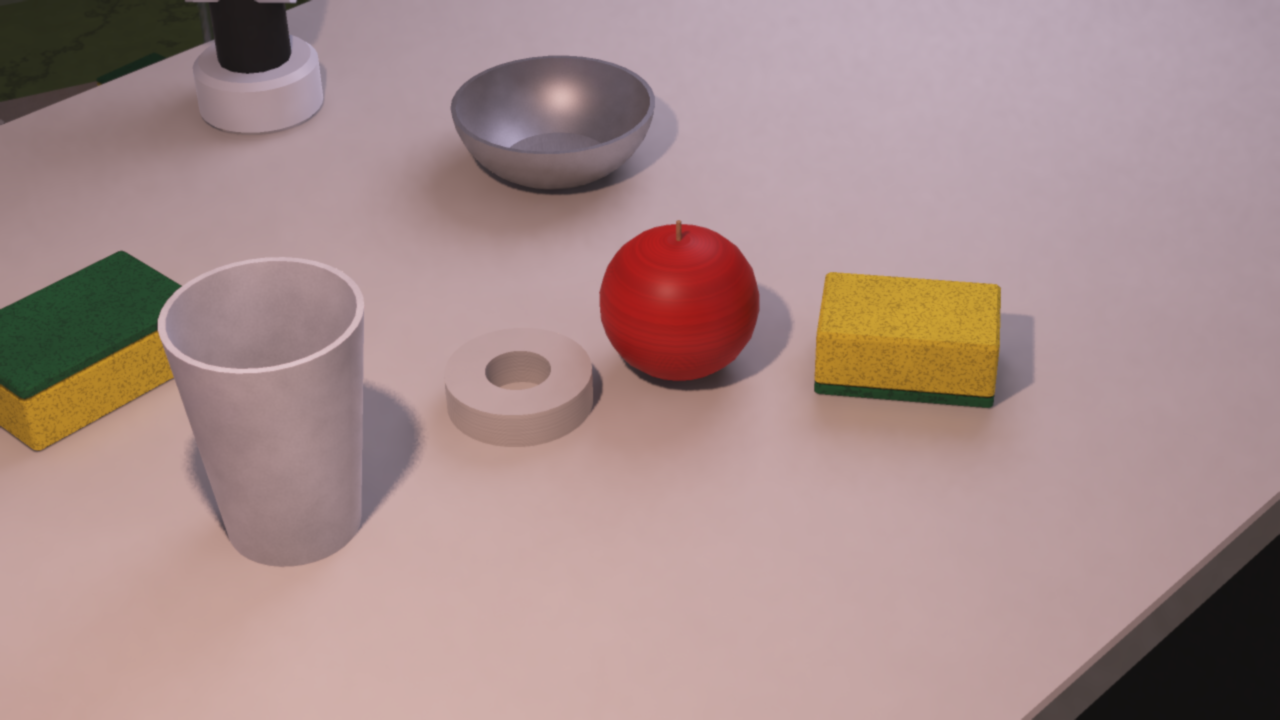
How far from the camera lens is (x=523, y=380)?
3.183 feet

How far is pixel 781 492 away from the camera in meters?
0.899

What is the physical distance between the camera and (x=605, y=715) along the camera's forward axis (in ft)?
2.586

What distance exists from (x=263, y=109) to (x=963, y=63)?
0.433 m

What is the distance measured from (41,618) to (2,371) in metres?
0.140

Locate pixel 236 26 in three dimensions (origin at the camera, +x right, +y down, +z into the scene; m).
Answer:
(-0.235, -0.195, 1.148)

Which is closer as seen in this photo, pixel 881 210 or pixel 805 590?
pixel 805 590

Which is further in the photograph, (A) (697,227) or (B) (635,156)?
(B) (635,156)

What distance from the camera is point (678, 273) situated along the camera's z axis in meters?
0.925

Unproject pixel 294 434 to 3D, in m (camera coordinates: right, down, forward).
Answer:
(-0.143, 0.031, 0.813)

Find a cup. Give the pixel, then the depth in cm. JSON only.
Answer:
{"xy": [275, 415], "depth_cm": 80.3}

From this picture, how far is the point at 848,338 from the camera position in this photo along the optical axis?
36.84 inches

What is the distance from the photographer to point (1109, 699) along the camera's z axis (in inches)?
70.25

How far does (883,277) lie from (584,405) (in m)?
0.164

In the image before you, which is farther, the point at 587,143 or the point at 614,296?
the point at 587,143

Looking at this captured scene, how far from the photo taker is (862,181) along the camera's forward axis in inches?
44.12

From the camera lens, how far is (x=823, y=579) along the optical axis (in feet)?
2.792

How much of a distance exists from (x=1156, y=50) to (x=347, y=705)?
71.6 cm
